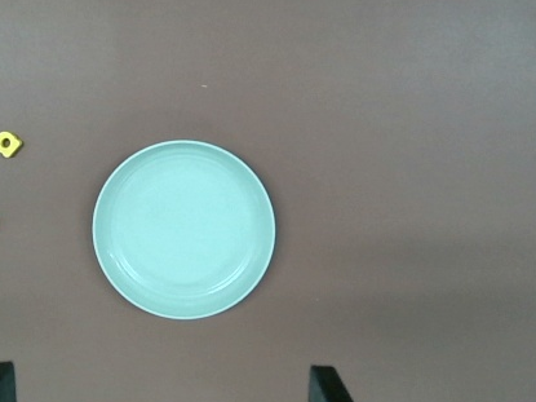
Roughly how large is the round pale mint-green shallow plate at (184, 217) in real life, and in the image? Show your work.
Real size ≈ 19.8 cm
Edge pixels: (93, 230), (274, 230)
Size in pixels = 274 − 93 = 181 px
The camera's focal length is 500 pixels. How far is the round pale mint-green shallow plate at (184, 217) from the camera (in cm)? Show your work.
Depth = focal length × real size ÷ size in pixels = 500 × 19.8 ÷ 181 = 54.7 cm
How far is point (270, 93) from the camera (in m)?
0.545
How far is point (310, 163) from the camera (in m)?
0.555
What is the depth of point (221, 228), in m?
0.563
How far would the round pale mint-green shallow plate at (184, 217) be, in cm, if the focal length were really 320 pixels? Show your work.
Depth = focal length × real size ÷ size in pixels = 320 × 19.8 ÷ 181 = 35.0 cm
